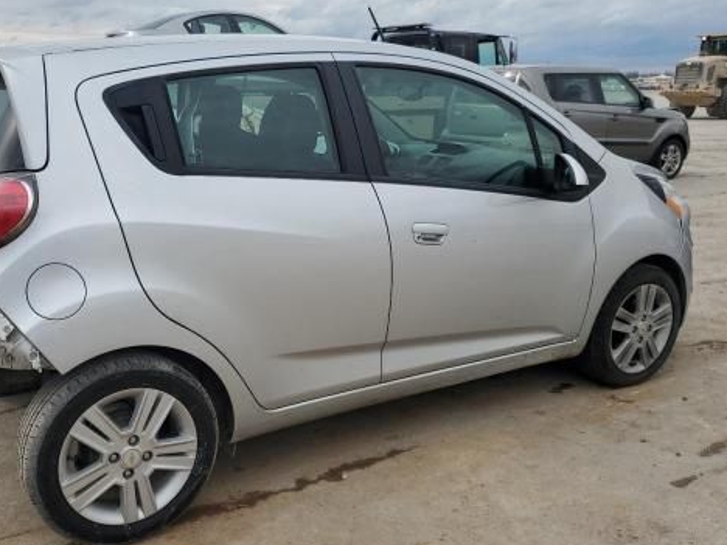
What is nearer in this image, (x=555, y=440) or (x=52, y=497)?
(x=52, y=497)

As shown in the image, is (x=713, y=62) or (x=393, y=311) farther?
(x=713, y=62)

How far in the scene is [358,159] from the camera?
3276 mm

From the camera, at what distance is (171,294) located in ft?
9.18

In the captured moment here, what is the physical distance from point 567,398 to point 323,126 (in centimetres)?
193

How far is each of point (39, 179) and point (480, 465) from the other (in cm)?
208

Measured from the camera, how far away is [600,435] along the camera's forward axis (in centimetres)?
382

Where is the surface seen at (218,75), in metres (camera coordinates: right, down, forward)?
(-0.53, -0.72, 3.06)

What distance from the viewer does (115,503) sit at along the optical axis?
2904 millimetres

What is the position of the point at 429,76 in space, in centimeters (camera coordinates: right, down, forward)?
(28, -84, 366)

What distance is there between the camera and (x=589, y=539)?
2981 millimetres

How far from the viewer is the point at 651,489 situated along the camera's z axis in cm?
334

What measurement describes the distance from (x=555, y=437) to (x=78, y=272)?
2.24 m

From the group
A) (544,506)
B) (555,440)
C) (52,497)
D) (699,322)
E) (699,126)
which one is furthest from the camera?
(699,126)

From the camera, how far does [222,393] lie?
3.08m

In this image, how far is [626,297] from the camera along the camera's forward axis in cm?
416

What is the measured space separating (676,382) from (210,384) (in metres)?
2.60

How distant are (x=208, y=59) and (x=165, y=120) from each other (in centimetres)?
32

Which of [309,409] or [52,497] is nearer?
[52,497]

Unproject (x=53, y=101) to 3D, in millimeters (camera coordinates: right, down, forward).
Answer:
(-1038, -573, 2773)

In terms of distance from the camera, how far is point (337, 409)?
132 inches

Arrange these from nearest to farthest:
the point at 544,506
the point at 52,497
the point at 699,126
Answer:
the point at 52,497, the point at 544,506, the point at 699,126

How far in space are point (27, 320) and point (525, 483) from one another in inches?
79.0
